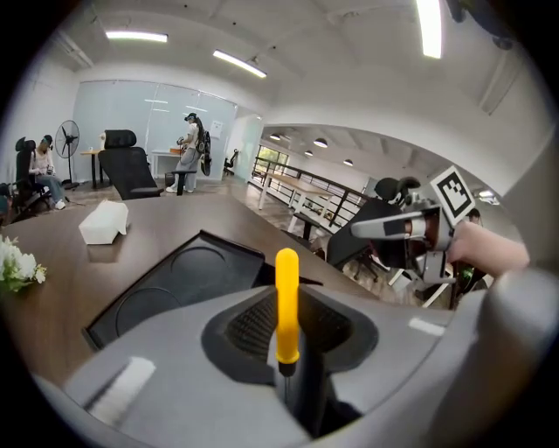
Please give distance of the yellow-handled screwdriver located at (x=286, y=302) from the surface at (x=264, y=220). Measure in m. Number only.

0.435

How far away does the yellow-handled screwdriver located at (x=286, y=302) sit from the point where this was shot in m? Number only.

0.107

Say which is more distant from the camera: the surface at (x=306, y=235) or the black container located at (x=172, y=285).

surface at (x=306, y=235)

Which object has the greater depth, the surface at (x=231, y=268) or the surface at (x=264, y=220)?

surface at (x=264, y=220)

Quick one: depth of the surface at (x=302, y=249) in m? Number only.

0.427

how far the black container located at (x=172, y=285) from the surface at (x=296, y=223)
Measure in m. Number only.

2.442

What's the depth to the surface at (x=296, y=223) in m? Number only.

2.536

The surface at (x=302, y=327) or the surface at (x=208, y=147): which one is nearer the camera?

surface at (x=302, y=327)

